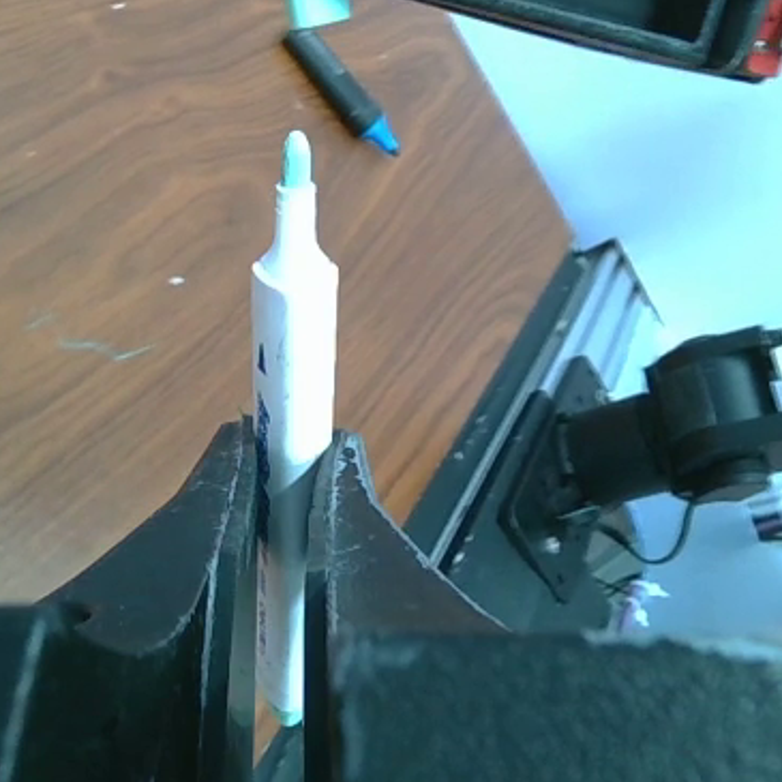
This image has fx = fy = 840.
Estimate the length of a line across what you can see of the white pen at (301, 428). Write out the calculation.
Real size ≈ 1.2 cm
Endpoints: (256, 428), (331, 428)
Size in pixels = 331 - 256 = 75 px
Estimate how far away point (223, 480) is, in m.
0.114
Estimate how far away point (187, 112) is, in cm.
40.2
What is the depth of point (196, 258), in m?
0.372
